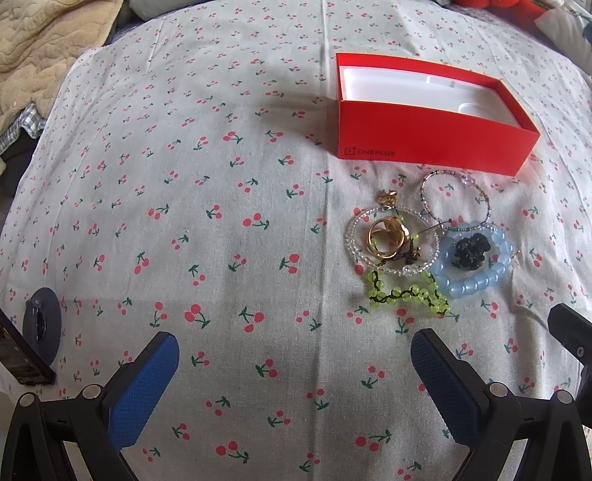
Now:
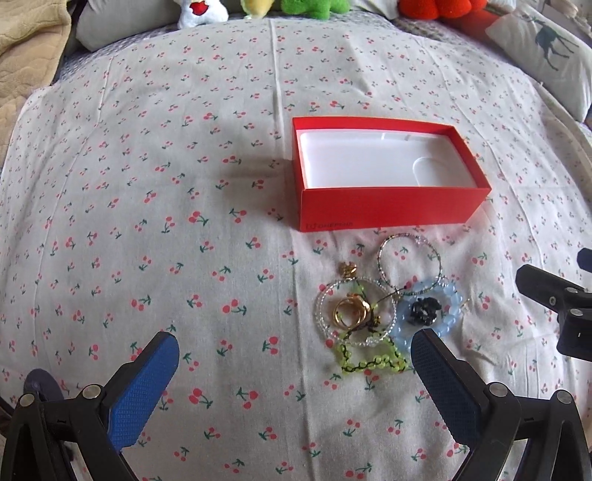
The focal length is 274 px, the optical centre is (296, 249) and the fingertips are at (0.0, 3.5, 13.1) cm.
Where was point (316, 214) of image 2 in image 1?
[355, 134]
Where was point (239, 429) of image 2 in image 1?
[232, 357]
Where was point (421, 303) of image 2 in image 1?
[467, 240]
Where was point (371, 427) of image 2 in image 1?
[398, 380]
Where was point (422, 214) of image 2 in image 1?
[469, 156]
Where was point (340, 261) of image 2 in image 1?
[379, 189]
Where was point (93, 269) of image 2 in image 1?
[118, 185]
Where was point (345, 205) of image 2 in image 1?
[386, 127]
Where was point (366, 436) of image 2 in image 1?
[390, 390]
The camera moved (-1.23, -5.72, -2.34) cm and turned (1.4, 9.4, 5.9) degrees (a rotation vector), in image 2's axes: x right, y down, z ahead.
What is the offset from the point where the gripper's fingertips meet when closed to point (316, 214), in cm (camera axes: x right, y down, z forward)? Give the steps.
Match in image 1: (355, 134)
Lens distortion: too large to triangulate
Depth by eye ≈ 22.2 cm
Right of the camera = (x − centre x) × depth ÷ focal length = (316 − 296) × 22.2 ÷ 274 = 1.6 cm
Down from the camera = (y − centre y) × depth ÷ focal length = (214 − 249) × 22.2 ÷ 274 = -2.8 cm
From the fingertips = (right, down, depth) − fingertips = (1.6, -2.8, 22.2) − (0.0, 3.5, 13.1) = (1.6, -6.3, 9.1) cm
If I closed now, would that point be between the fingertips? no
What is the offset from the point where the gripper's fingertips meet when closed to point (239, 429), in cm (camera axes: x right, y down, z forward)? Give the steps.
Match in image 1: (232, 357)
Lens distortion: too large to triangulate
Depth by eye ≈ 16.1 cm
Right of the camera ≈ -4.1 cm
Down from the camera ≈ 12.9 cm
From the fingertips = (right, down, depth) − fingertips = (-4.1, 12.9, 16.1) − (0.0, 3.5, 13.1) = (-4.1, 9.4, 3.0) cm
If I closed now, would that point be between the fingertips? no
